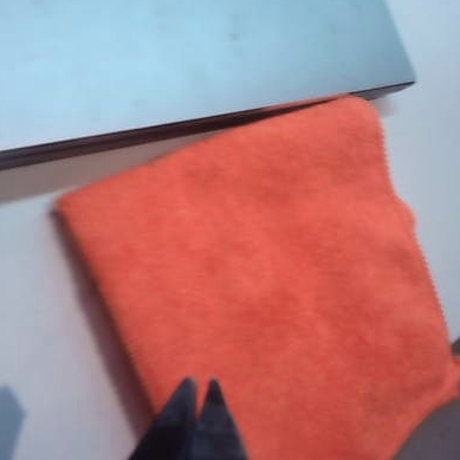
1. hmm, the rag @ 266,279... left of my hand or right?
right
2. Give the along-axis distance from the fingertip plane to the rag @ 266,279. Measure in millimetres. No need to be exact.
107
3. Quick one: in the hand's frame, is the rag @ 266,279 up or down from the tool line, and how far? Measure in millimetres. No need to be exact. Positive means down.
59
